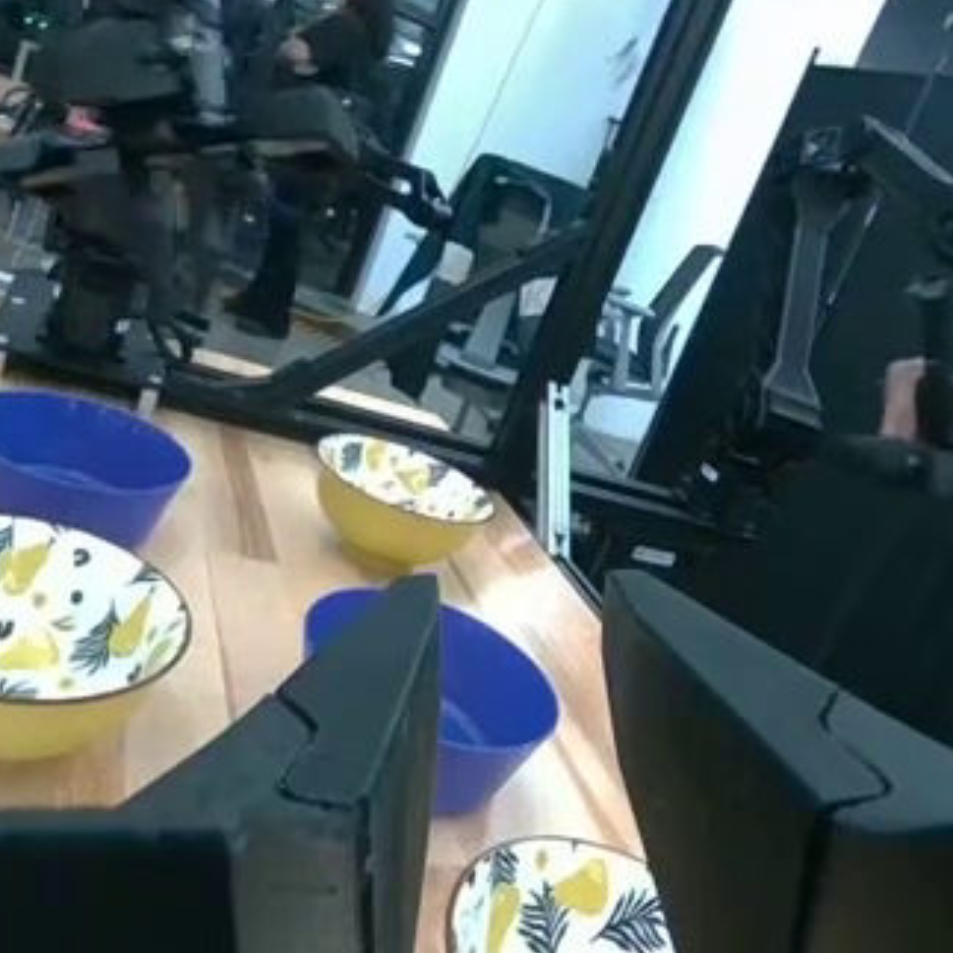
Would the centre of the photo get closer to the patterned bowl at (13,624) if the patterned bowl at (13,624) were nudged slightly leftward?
no

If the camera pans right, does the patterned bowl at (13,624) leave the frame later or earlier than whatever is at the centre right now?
earlier

